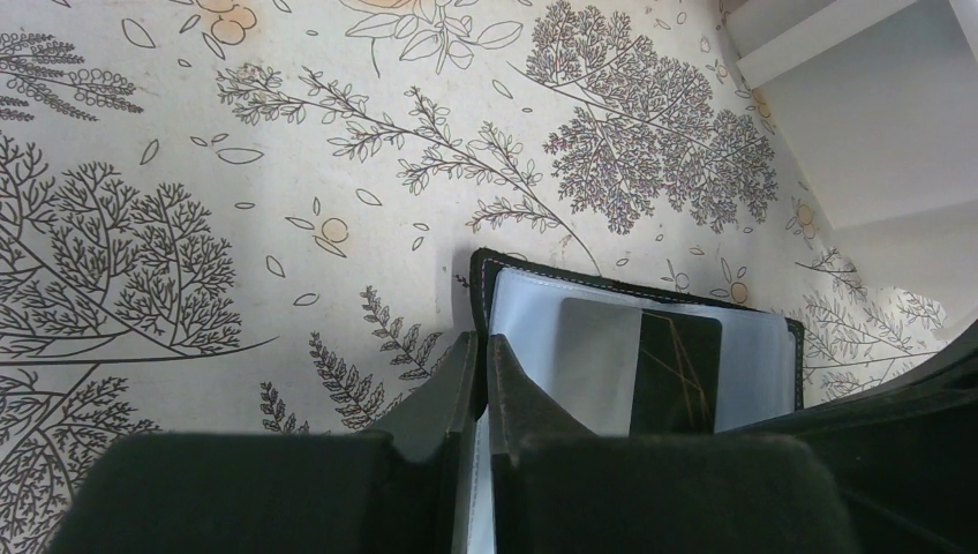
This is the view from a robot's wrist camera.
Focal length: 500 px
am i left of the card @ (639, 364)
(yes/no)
Yes
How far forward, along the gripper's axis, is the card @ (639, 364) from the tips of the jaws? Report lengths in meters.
0.008
